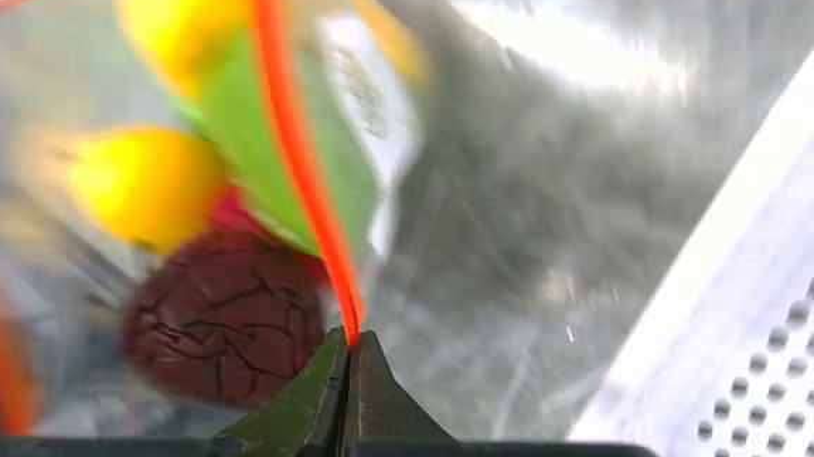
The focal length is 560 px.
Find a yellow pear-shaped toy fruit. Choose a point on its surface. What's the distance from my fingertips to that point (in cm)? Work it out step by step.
Where the fingertips would meet: pixel (352, 343), depth ≈ 14.9 cm
Yellow pear-shaped toy fruit: pixel (145, 181), depth ≈ 25.9 cm
Forward = object depth − fingertip depth = 25.9 − 14.9 = 11.0 cm
Right of the fingertips ≈ -10.1 cm
Down from the fingertips ≈ -6.2 cm
Distance = √(forward² + right² + down²) = √(11.0² + (-10.1)² + (-6.2)²) = 16.2 cm
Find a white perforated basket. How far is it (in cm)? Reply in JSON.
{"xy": [708, 384], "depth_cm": 22.8}
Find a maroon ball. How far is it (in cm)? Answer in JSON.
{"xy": [224, 323], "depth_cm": 20.7}
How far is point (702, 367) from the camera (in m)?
0.227
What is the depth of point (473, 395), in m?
0.300
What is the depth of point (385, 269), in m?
0.322
